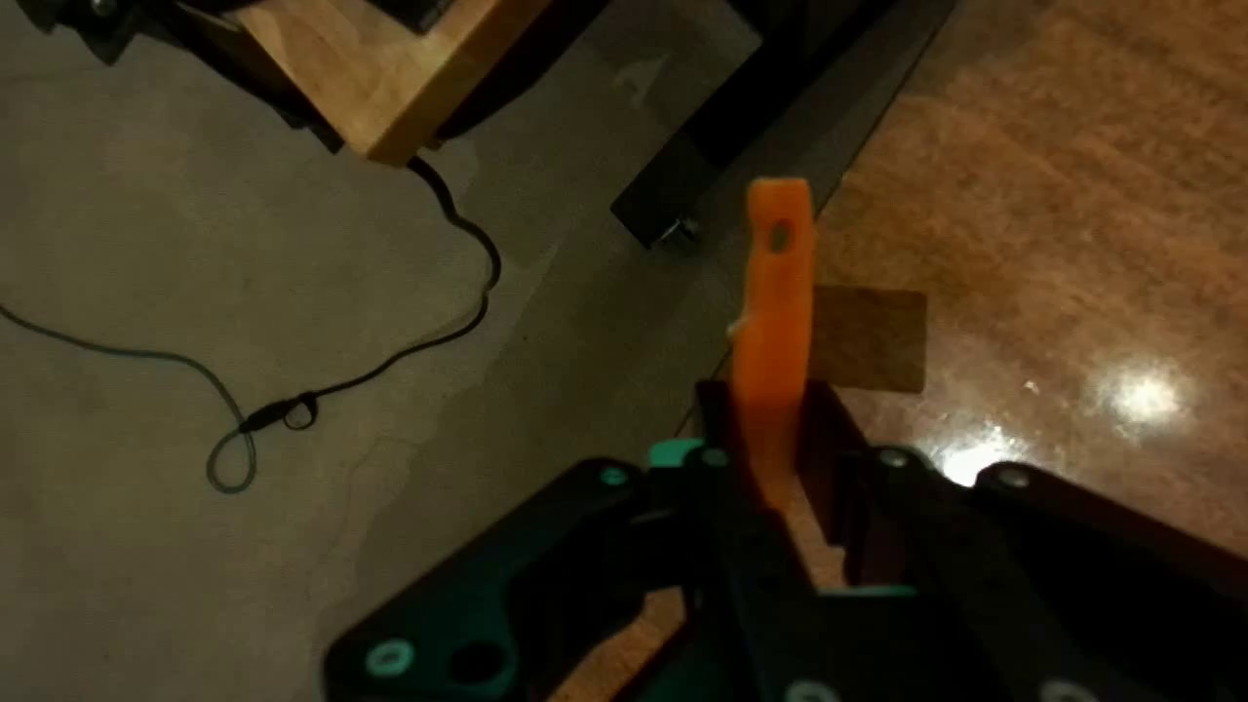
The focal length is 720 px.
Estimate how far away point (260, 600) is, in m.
1.204
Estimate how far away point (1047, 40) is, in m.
0.210
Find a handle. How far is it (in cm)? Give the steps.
Pixel: (776, 292)
Opposite edges: (732, 342), (810, 350)
Size in pixels = sqrt((810 - 732)^2 + (350 - 342)^2) = 78 px
True size ≈ 1.6 cm
Depth = focal length * true size / size in pixels = 720 * 1.6 / 78 = 14.8 cm
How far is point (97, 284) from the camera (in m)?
1.234
